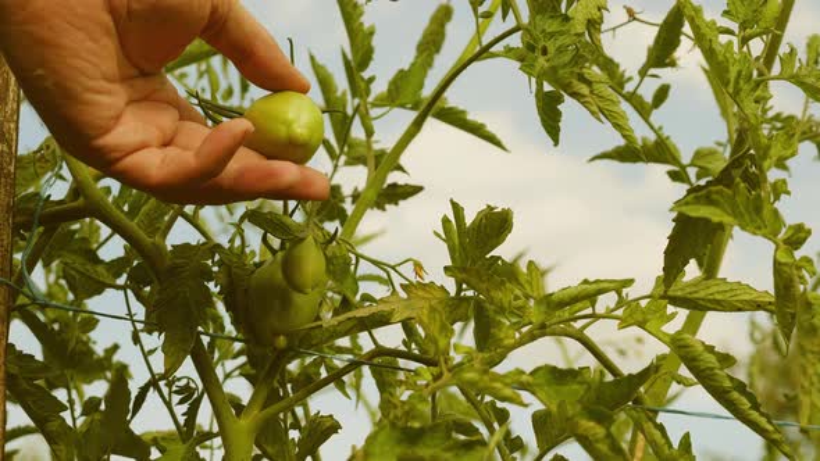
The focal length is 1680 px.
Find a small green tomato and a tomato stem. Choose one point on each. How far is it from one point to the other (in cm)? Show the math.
Small green tomato: pixel (278, 303), depth ≈ 82.7 cm
Tomato stem: pixel (410, 136), depth ≈ 87.5 cm
Offset in the image plane ≈ 10.7 cm
Depth offset = 87.5 − 82.7 = 4.8 cm
Straight-line distance = √(offset in the image plane² + depth offset²) = √(10.7² + 4.8²) = 11.7 cm
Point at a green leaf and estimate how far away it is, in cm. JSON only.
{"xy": [184, 300], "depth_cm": 83.5}
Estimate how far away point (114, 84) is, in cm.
81.2
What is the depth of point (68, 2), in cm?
78.7
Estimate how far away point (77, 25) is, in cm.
79.0
